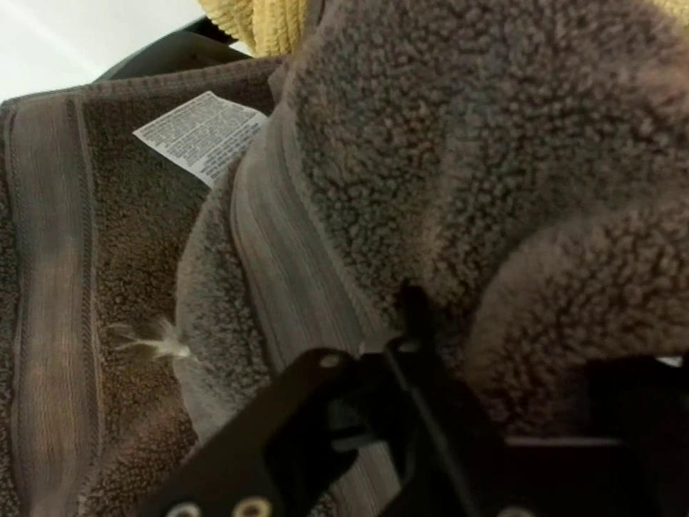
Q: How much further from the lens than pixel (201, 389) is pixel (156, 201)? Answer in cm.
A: 8.9 centimetres
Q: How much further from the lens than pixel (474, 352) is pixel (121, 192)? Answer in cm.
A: 15.7 centimetres
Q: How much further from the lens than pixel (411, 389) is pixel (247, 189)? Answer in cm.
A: 7.4 centimetres
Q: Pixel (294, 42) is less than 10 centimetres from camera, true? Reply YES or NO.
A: NO
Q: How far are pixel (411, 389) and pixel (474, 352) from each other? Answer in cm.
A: 3.0 centimetres
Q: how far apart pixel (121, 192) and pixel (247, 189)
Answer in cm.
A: 13.5 centimetres
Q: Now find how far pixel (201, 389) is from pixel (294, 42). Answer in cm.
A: 17.9 centimetres
